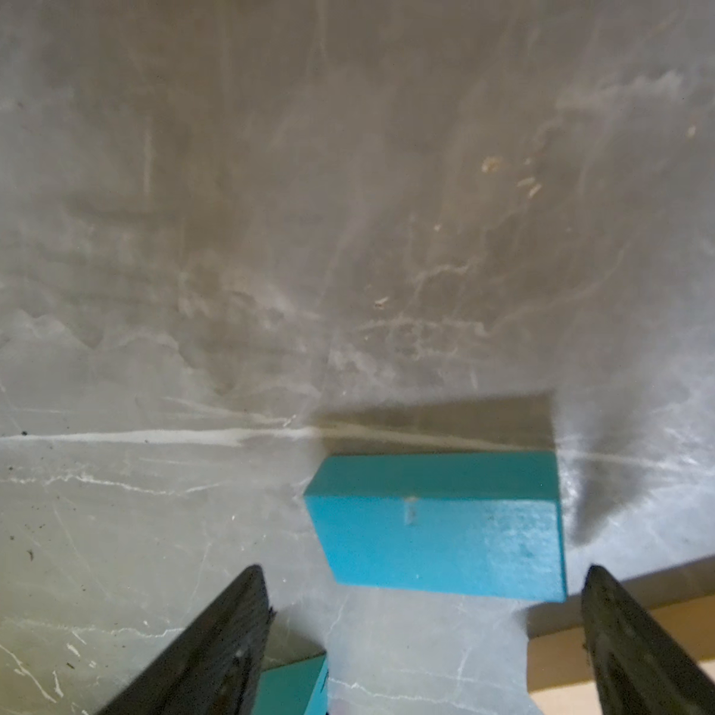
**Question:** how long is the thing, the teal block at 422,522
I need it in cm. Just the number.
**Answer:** 6

